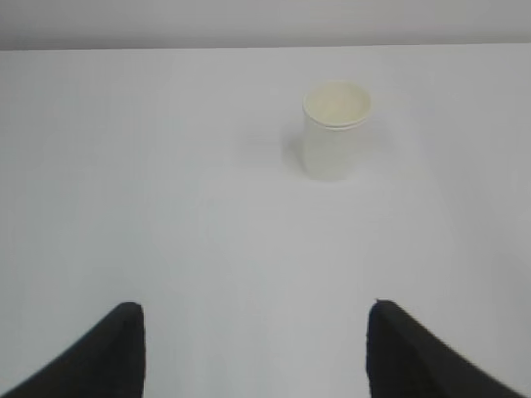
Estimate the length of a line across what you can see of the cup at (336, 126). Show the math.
True span ≈ 10.3 cm
Opposite edges: (335, 180), (337, 81)
Apparent span = √((337 - 335)² + (180 - 81)²) = 99 px
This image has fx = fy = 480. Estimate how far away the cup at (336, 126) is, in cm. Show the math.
Distance = focal length · true span / apparent span = 480 · 10.3 / 99 = 49.9 cm
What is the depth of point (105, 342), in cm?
9.7
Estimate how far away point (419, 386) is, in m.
0.089
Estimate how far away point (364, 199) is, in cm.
49.9
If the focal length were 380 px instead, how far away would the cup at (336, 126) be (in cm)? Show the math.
Distance = focal length · true span / apparent span = 380 · 10.3 / 99 = 39.5 cm
